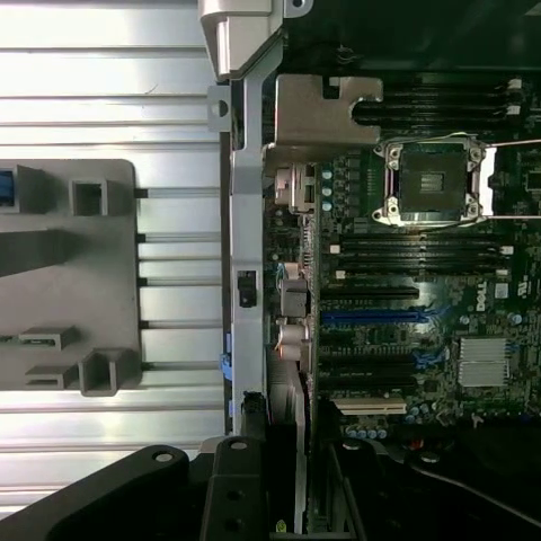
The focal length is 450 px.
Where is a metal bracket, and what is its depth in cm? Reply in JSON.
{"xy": [219, 95], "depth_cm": 23.7}
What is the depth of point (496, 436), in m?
0.368
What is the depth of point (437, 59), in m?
0.343
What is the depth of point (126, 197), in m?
0.387
